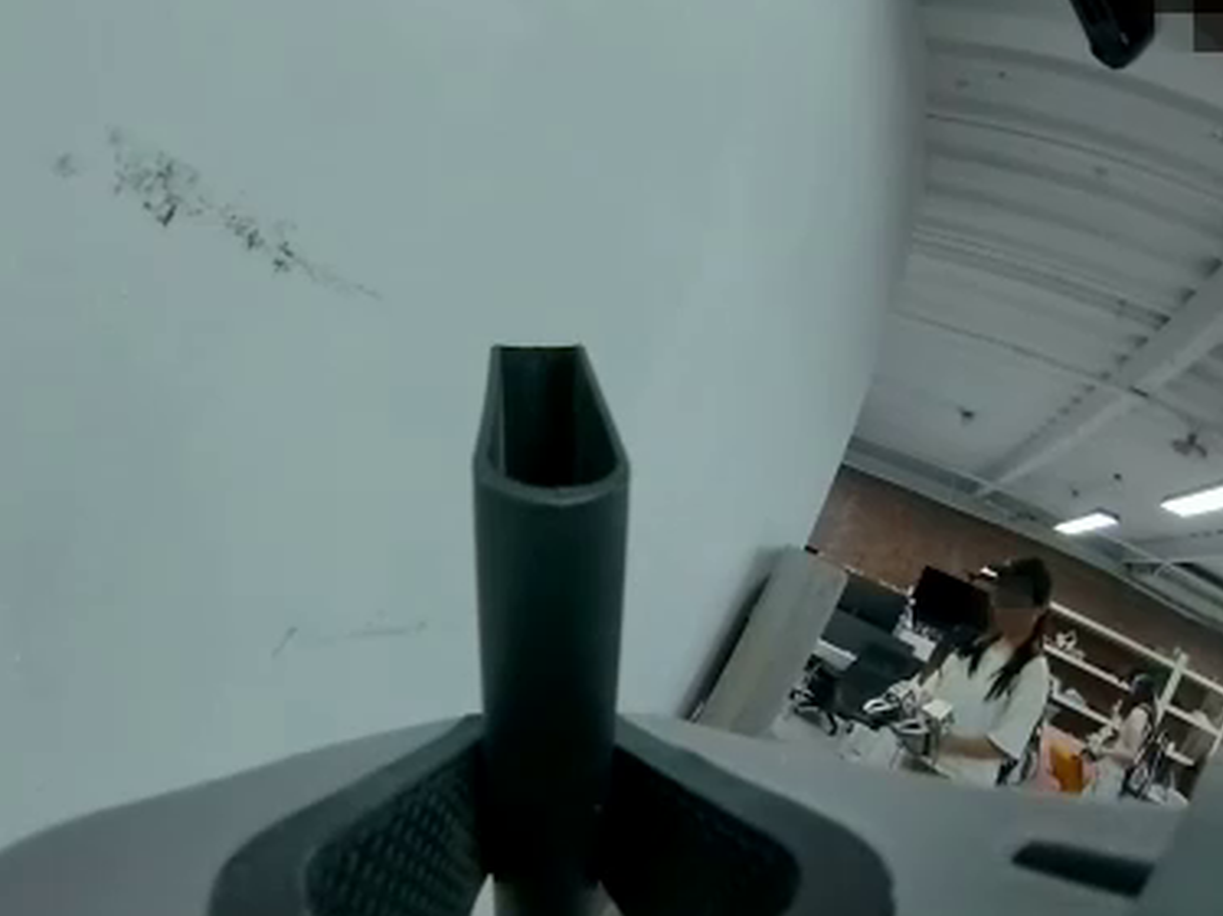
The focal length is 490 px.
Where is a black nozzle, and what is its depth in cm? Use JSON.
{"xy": [551, 466], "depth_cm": 10.3}
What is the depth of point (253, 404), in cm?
15.7
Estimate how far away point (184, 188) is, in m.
0.113
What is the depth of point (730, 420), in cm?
54.1
